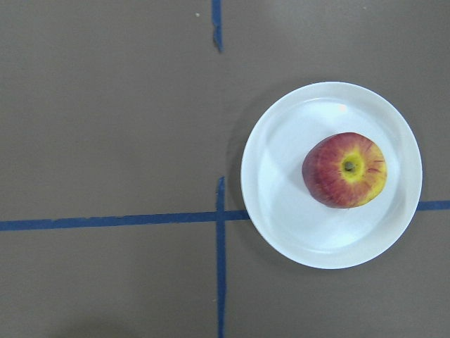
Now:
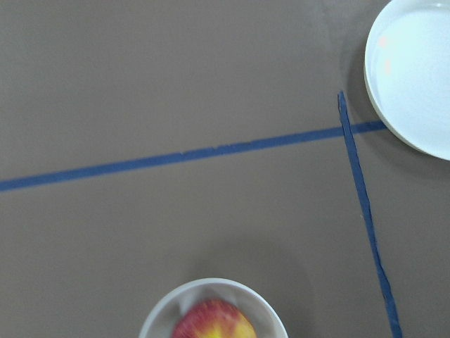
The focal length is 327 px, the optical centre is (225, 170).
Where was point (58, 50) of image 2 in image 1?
out of view
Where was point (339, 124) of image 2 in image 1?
[214, 209]
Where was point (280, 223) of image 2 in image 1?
[139, 298]
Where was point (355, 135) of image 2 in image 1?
[227, 222]
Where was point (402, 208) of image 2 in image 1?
[257, 297]
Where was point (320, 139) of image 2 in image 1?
[193, 221]
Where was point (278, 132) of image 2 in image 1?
[152, 209]
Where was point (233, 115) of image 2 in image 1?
[110, 187]
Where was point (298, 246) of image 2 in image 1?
[152, 320]
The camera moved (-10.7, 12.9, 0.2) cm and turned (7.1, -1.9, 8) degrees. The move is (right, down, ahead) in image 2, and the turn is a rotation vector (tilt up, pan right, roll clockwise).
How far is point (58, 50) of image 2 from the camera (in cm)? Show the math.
Same point in image 1: out of view, so can't triangulate
Depth by eye: about 33.1 cm
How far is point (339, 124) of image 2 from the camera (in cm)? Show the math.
Same point in image 1: (214, 209)
Lens distortion: small
Without the rotation = (214, 209) rotated by (-7.1, 1.9, -8) degrees = (233, 251)
Parallax in y = 251 - 124 = 127 px
Pixels from centre = 251 - 170 = 81 px
Depth = (focal length * move down - pixels from centre * move ahead) / parallax = (327 * 12.9 - 81 * 0.2) / 127 = (4218.3 - 16.2) / 127 = 4202.1 / 127 = 33.1 cm
